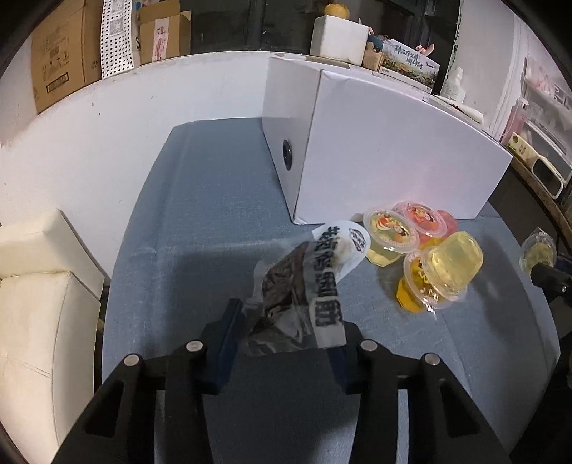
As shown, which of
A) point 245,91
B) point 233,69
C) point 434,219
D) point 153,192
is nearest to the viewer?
point 434,219

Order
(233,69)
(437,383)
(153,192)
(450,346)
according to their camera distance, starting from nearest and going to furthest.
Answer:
(437,383)
(450,346)
(153,192)
(233,69)

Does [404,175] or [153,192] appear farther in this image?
[153,192]

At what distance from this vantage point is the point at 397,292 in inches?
5.64

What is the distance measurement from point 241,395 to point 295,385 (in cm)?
2.9

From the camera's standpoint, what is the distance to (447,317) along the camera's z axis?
0.134 m

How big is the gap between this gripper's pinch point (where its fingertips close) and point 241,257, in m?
0.045

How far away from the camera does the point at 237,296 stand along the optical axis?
0.437ft

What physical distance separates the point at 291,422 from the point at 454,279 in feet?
0.425

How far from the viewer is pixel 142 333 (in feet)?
0.353

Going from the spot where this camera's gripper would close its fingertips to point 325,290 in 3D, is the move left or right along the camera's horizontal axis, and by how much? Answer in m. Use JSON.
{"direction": "right", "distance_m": 0.018}

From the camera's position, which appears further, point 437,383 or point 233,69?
point 233,69

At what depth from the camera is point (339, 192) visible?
155 millimetres

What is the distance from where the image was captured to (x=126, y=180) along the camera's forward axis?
0.369 metres

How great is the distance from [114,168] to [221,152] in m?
0.291

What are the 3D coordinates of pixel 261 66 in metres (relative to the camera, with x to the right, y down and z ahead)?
(-0.035, -0.299, 0.272)

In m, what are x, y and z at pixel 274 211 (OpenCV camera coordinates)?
(-0.007, -0.030, 0.185)

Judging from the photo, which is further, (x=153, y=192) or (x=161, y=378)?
(x=153, y=192)

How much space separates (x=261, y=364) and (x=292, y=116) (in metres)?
0.169

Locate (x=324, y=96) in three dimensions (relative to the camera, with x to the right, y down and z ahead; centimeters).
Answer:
(2.3, -8.1, 9.6)

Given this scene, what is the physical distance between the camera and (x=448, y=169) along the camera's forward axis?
0.491ft

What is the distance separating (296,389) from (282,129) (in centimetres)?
20.1

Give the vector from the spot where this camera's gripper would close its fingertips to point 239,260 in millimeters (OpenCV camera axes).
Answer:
(-29, -26, 20)

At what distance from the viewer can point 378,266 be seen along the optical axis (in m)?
0.160

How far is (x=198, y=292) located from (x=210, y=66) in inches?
13.81

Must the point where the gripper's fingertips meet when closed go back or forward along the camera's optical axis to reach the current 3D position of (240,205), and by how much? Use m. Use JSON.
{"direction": "forward", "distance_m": 0.056}

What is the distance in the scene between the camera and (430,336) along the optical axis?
4.89 inches
